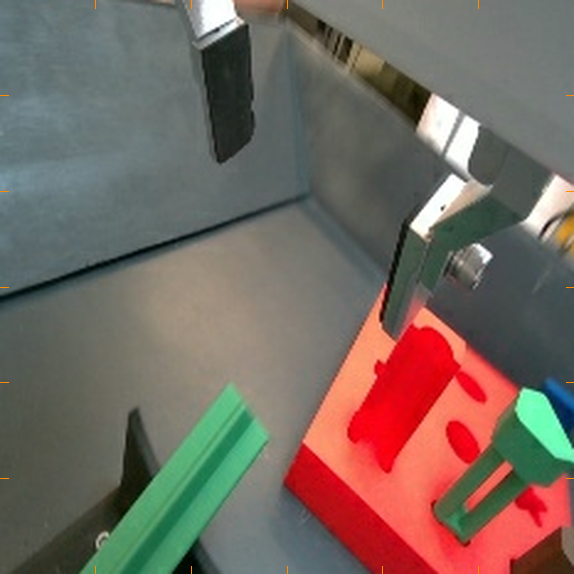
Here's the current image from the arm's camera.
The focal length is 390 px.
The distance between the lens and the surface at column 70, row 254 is 0.365 m.
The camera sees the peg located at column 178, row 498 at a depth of 0.202 m.
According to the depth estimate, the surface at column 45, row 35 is 0.364 m from the camera.
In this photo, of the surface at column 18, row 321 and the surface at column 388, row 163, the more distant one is the surface at column 388, row 163.
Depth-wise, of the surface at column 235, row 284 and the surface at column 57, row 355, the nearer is the surface at column 57, row 355.
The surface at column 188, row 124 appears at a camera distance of 0.471 m.
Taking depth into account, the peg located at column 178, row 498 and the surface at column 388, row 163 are 0.463 m apart.
